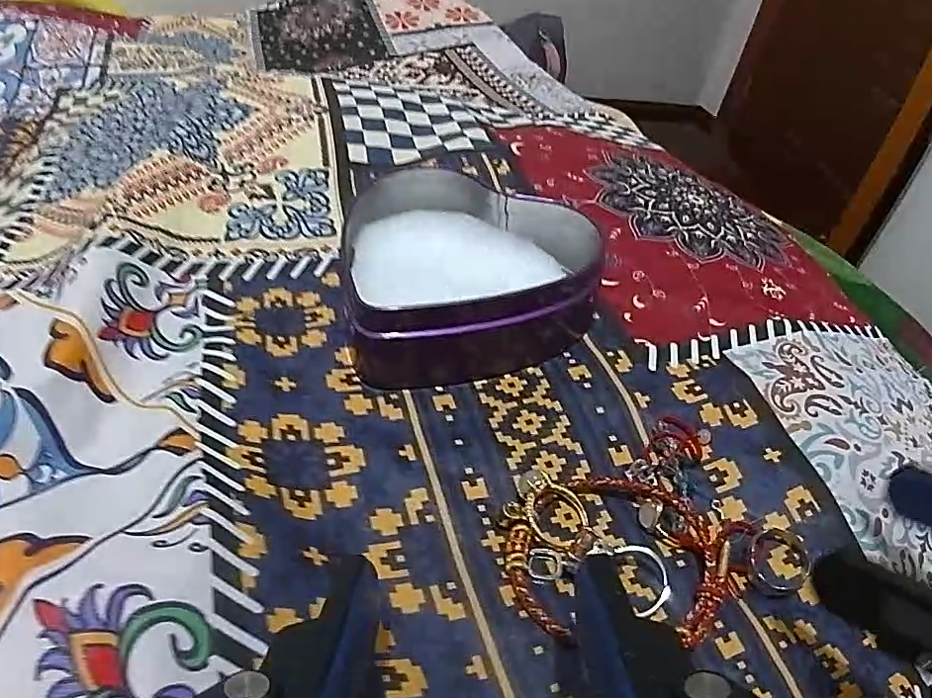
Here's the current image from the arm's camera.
Looking at the heart-shaped purple box, how wide is it, in cm? A rough figure will do.
Answer:
Maybe 9 cm.
I'd like to know the distance between the heart-shaped purple box at (414, 347) and the patchwork bedspread at (78, 436). [cm] A rough figure will do.
Answer:
Around 11 cm.
What's the camera depth reading for the heart-shaped purple box, in cm? A rough figure will do.
Answer:
Estimated at 19 cm.
